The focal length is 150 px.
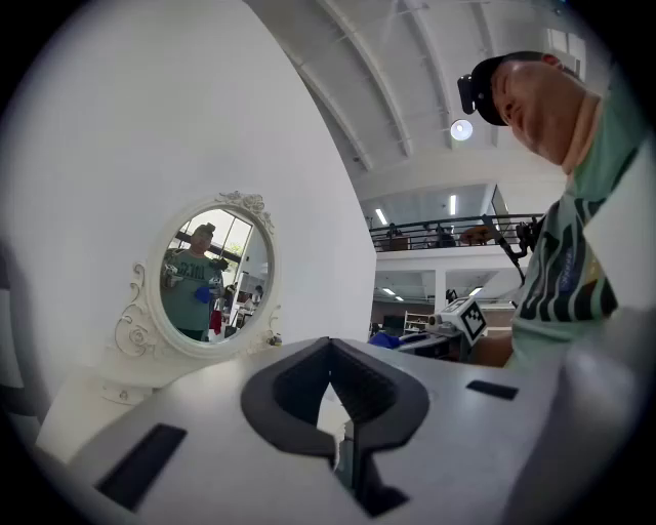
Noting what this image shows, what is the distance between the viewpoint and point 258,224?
2.227 feet

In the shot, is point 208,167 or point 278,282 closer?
point 208,167

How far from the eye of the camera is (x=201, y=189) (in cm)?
46.3

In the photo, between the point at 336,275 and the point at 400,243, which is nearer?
the point at 336,275

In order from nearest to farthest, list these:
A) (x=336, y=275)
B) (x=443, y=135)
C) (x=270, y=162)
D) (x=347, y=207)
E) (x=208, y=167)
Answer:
(x=208, y=167), (x=270, y=162), (x=336, y=275), (x=347, y=207), (x=443, y=135)

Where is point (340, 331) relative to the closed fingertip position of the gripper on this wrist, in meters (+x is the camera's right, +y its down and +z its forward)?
(0.096, 0.536, 1.131)

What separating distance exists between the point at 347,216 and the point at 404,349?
138.9 centimetres

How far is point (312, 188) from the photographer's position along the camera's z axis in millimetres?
1024

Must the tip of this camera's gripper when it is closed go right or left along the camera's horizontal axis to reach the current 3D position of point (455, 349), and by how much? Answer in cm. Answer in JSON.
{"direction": "right", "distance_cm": 19.9}

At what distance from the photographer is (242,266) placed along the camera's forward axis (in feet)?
2.13

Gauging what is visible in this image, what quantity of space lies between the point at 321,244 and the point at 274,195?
1.504 ft

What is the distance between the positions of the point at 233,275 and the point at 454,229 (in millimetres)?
5253

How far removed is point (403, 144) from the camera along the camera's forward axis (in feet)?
12.86

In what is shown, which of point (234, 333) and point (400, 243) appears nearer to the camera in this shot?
point (234, 333)

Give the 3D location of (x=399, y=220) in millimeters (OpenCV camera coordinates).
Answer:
(2760, -1616, 5630)

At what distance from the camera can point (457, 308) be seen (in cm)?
23.1

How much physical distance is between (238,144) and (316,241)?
28.29 inches

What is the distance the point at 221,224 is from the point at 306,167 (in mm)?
720

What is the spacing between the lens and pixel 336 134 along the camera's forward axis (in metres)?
4.22

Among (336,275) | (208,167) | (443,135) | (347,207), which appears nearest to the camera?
(208,167)

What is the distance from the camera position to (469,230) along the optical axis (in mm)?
3416

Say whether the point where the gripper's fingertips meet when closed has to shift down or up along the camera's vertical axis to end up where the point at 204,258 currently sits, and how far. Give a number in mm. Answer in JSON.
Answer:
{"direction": "up", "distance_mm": 66}

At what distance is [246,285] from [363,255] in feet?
4.37

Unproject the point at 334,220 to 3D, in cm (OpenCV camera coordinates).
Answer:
(5.0, -34.1, 124.9)

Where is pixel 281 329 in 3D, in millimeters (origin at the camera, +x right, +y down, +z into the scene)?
(-245, 350, 747)

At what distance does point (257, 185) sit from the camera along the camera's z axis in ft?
2.21

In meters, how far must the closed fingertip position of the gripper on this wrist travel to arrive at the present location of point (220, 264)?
0.65
